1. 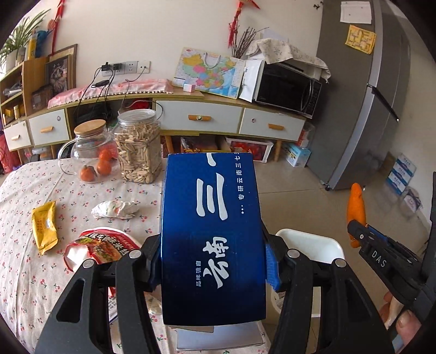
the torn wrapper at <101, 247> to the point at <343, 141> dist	48.8 inches.
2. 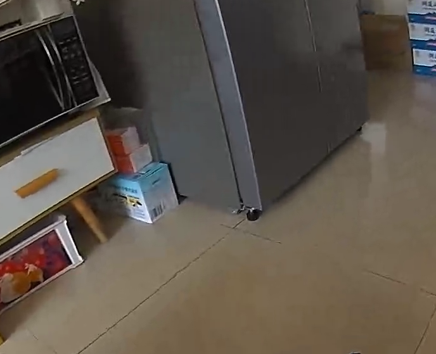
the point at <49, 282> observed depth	39.8 inches.
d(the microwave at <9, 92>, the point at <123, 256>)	21.5 inches.
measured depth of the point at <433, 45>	87.6 inches.
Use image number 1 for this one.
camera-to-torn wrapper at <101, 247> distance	6.3 inches.
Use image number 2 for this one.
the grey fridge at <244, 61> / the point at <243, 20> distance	4.1 inches.
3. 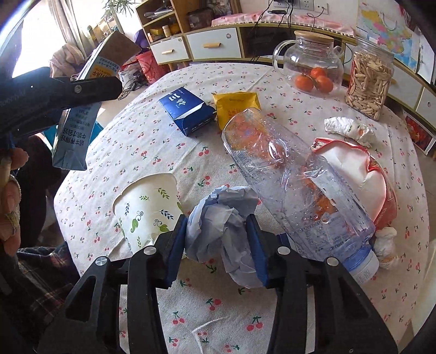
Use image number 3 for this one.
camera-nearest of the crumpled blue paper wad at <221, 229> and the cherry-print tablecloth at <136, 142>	The crumpled blue paper wad.
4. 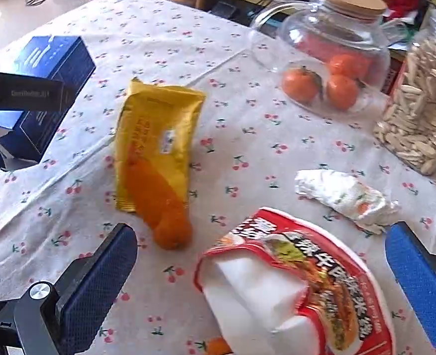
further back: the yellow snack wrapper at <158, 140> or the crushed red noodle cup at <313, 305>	The yellow snack wrapper.
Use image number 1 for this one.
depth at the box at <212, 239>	3.3 inches.
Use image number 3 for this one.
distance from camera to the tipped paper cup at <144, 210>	5.4 inches.
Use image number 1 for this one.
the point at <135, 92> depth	27.8 inches.
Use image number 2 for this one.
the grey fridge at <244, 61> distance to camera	36.3 inches.
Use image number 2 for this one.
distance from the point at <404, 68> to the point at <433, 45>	11.1 inches.
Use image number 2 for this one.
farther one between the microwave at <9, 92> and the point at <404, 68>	The point at <404, 68>.
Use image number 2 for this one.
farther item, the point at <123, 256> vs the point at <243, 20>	The point at <123, 256>.
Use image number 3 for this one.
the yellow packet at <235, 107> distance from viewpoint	9.7 inches.
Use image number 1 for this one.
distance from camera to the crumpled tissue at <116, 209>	10.1 inches.
